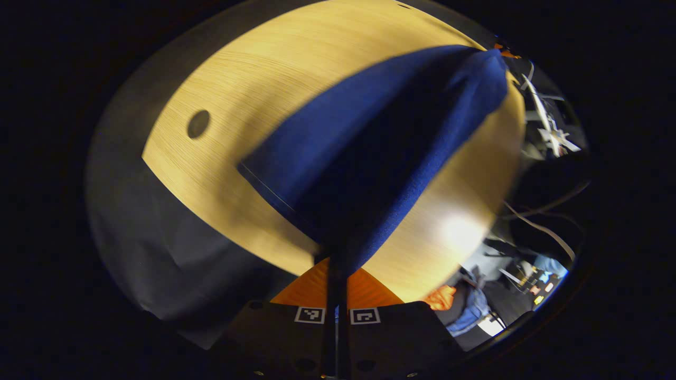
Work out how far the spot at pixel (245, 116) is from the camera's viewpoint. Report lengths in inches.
From the viewpoint of this photo, the spot at pixel (245, 116) is 6.9 in away.

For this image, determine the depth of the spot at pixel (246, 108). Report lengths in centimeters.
Relative to the camera, the spot at pixel (246, 108) sits at a depth of 17.2 cm.

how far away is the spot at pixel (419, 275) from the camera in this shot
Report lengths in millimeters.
The range from the camera to the spot at pixel (419, 275) is 242 mm.

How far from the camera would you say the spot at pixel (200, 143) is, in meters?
The spot at pixel (200, 143) has a depth from the camera of 0.179 m.

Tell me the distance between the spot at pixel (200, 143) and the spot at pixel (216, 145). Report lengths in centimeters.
The segment joining the spot at pixel (200, 143) and the spot at pixel (216, 145) has a length of 3.5 cm.

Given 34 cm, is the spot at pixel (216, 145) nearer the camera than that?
Yes

